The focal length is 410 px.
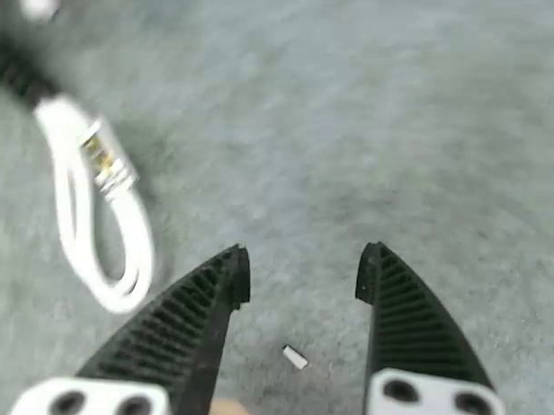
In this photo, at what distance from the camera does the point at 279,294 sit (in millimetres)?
188

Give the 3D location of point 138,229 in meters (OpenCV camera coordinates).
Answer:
(-0.060, 0.009, 0.176)

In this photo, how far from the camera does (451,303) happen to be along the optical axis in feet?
0.651

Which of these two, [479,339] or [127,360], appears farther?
[479,339]

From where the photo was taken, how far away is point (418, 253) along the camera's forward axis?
19.4cm

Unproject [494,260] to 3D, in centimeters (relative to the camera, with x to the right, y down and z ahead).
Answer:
(10.5, 2.5, 20.0)

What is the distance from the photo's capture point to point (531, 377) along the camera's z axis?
0.683 feet

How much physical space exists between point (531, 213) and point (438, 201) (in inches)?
1.87

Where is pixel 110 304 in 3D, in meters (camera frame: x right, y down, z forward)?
(-0.073, 0.043, 0.178)

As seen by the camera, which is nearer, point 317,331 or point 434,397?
point 434,397

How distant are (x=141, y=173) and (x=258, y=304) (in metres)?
0.078

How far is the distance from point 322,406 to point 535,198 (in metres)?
0.143

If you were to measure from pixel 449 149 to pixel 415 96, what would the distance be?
0.029 m

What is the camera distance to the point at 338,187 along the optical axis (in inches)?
7.31

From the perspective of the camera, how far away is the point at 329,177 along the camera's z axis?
18.5cm

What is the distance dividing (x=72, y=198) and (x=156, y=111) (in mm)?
51

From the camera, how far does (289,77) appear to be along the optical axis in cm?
17.8

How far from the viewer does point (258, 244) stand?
0.184m

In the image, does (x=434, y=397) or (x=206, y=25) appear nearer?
(x=434, y=397)

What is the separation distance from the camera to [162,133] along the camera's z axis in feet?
0.569

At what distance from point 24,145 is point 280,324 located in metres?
0.133
